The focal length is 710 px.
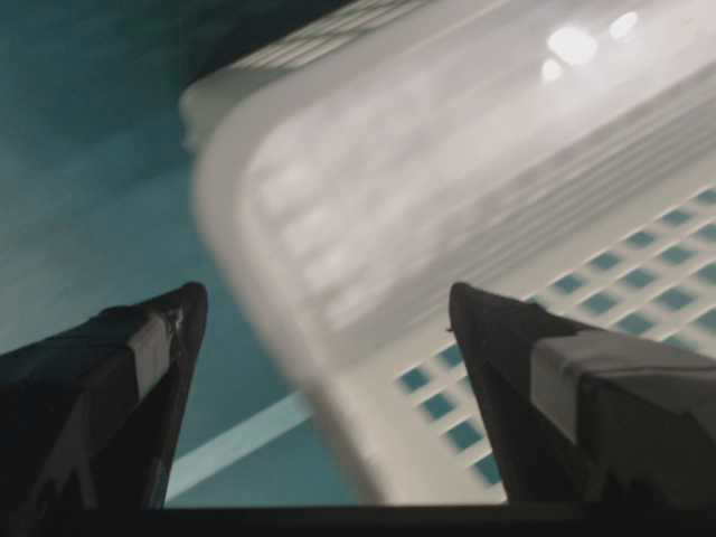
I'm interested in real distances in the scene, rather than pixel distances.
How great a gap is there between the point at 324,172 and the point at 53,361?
125mm

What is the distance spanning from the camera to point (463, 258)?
0.24 meters

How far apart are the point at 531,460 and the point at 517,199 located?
12.5 centimetres

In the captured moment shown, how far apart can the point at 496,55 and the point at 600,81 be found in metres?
0.04

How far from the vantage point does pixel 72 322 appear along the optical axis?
20.5 cm

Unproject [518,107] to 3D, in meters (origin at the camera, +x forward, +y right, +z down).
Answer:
(0.226, 0.055, -0.050)

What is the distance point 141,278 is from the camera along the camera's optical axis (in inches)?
8.18

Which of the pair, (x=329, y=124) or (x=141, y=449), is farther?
(x=329, y=124)

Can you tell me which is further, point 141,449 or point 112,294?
point 112,294

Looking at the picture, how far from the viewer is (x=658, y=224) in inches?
9.63

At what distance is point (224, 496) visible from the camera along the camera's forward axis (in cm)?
23.9

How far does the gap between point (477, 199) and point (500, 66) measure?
0.138ft

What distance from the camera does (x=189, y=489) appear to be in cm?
23.4

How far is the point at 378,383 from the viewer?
229 mm

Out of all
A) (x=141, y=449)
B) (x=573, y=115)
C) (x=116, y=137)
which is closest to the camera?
(x=141, y=449)

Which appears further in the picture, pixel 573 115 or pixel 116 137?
pixel 573 115

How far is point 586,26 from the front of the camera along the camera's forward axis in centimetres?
22.4

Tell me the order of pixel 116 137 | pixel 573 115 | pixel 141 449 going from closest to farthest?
pixel 141 449 < pixel 116 137 < pixel 573 115

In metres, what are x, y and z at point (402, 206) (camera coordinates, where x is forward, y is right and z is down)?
(0.223, 0.018, -0.018)

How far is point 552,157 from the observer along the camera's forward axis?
0.24 metres

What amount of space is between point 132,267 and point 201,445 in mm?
65

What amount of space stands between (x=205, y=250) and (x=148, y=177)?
2.7 centimetres

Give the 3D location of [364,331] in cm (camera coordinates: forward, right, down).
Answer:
(23.3, 0.6, 2.2)
